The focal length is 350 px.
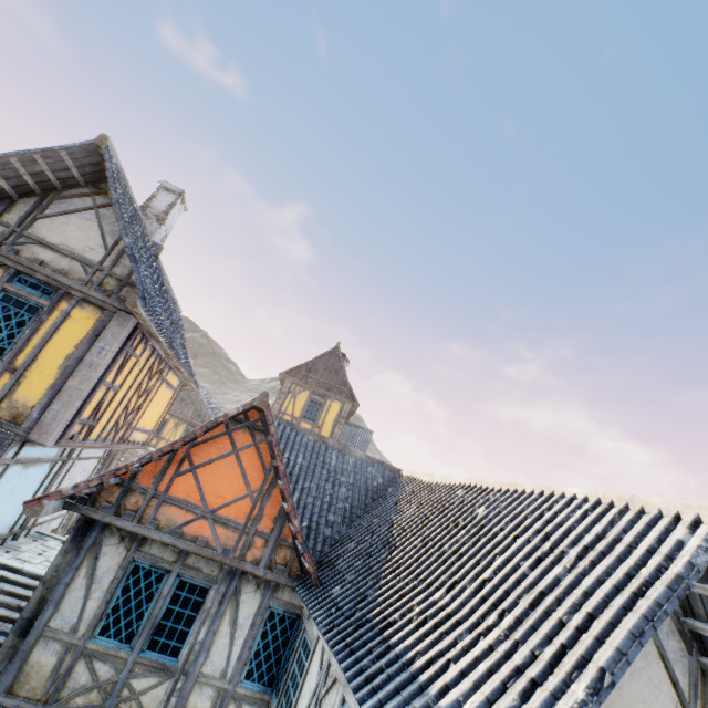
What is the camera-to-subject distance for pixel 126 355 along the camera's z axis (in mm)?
8320

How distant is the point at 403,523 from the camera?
706 centimetres

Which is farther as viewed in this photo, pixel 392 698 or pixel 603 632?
pixel 392 698

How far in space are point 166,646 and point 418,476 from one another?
6.29 m

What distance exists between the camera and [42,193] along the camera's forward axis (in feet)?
26.0

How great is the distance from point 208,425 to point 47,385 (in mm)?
3679

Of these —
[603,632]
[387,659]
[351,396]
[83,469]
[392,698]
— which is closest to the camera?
[603,632]

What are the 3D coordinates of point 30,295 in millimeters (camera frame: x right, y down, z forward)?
(-6745, -1211, 7379)

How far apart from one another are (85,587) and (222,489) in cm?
276

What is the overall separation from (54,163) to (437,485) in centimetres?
1088

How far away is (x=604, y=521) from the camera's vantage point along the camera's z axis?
13.9ft

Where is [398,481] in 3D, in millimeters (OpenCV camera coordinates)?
(1250, 3564, 9875)

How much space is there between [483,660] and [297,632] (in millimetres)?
4987

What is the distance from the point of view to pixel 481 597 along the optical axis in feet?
13.4

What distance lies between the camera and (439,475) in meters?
8.55

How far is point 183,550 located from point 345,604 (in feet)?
11.6

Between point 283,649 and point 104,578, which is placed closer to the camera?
point 104,578

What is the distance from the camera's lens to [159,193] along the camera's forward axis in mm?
12070

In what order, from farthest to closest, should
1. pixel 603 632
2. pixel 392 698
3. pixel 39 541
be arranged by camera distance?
pixel 39 541, pixel 392 698, pixel 603 632

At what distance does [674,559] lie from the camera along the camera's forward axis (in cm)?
339

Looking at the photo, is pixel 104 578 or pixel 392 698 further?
pixel 104 578

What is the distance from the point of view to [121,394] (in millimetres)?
9133

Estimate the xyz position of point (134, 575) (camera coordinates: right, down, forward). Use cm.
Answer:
(-405, 409, 653)
